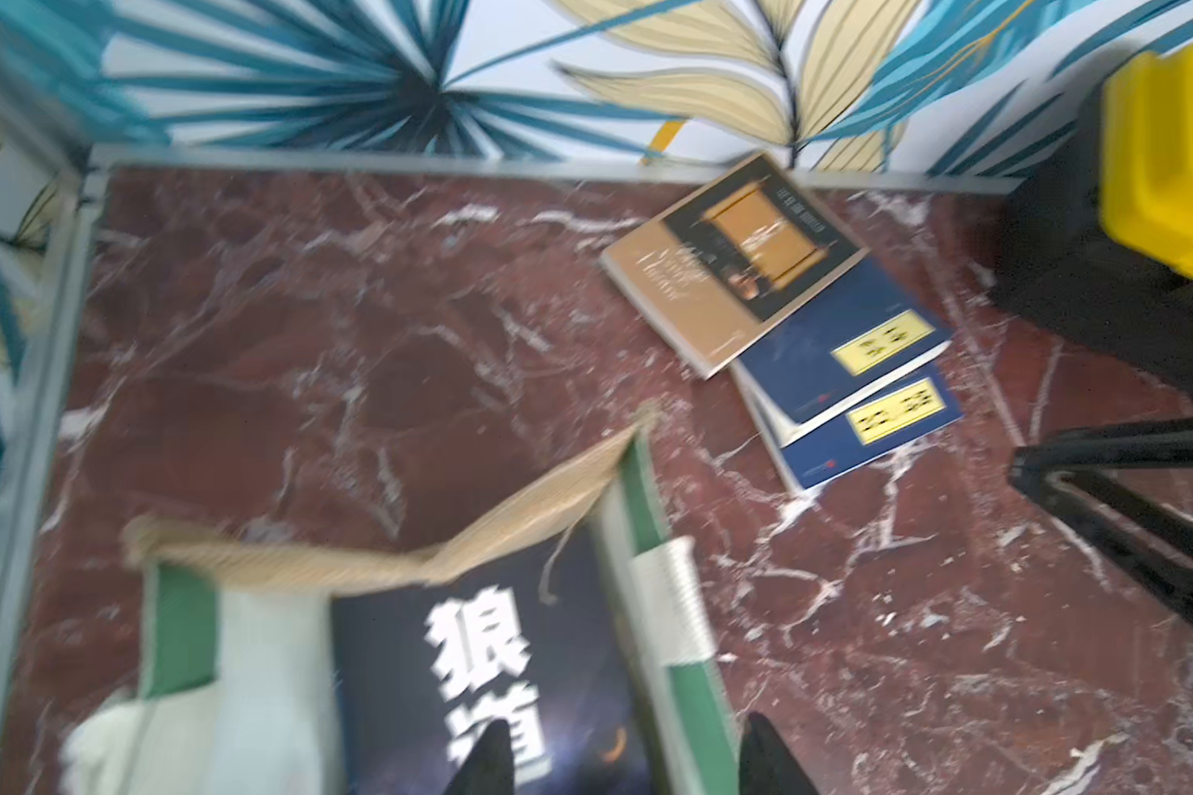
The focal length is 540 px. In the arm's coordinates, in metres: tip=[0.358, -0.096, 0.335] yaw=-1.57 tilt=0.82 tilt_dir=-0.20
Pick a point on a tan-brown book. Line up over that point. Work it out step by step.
Tan-brown book: pixel (732, 266)
Where the gripper would land: (547, 666)
Gap right in the image ~ 0.159 m
Gap up in the image ~ 0.306 m
Image right, in the arm's axes = (cos(yaw), sin(yaw)) = (cos(-1.57), sin(-1.57)) = (0.001, -1.000)
Image up, in the arm's axes = (-sin(yaw), cos(yaw)) = (1.000, 0.001)
Move = gap right * image right + gap up * image up = 0.159 * (0.001, -1.000) + 0.306 * (1.000, 0.001) = (0.306, -0.159) m
Goal = tip + move = (0.358, -0.096) + (0.306, -0.159) = (0.664, -0.255) m
Distance to move = sqrt(0.306**2 + (-0.159)**2) = 0.345 m
Already lined up (within 0.02 m)? 0.345 >= 0.02, so no
